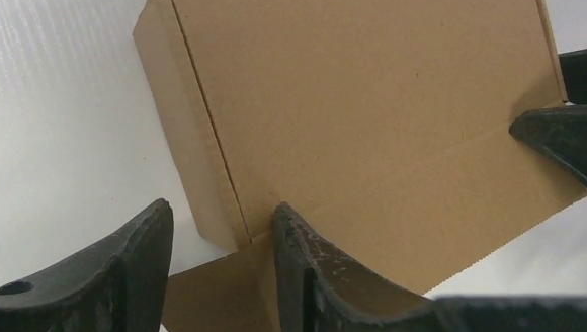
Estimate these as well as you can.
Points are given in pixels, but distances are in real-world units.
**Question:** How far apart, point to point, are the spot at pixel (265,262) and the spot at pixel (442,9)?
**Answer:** The distance is about 12.5 cm.

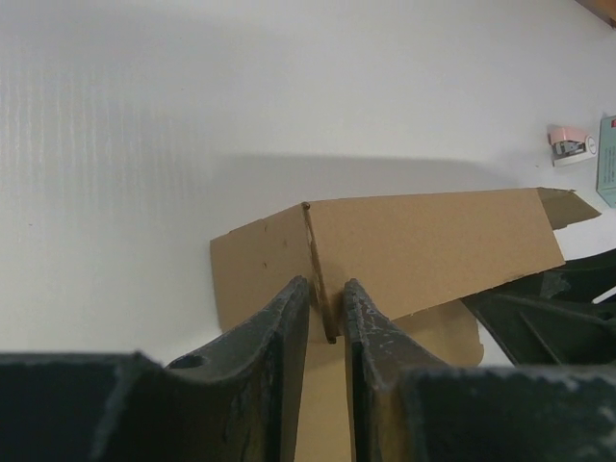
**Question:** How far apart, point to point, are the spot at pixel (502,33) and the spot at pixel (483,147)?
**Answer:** The distance is about 13.7 cm.

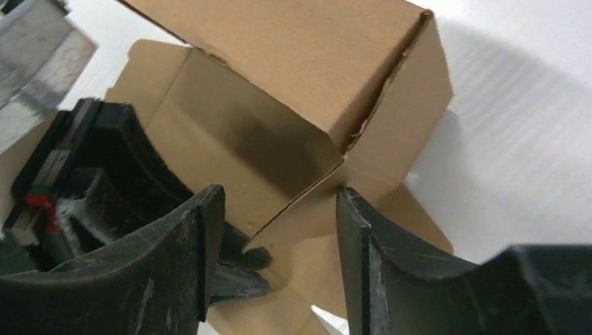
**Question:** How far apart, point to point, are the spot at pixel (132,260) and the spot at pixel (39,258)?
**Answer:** The distance is about 10.2 cm.

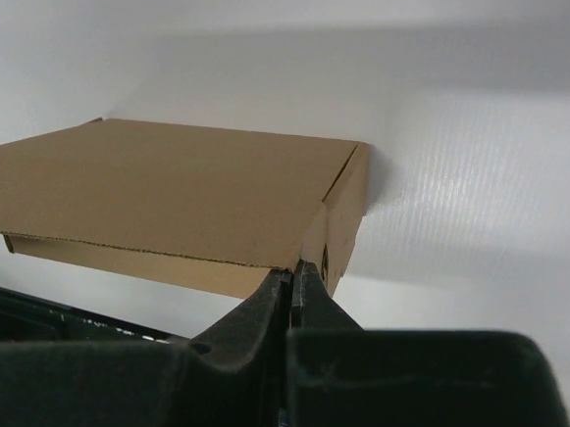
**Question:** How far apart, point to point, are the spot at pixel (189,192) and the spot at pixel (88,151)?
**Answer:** The distance is about 7.5 cm.

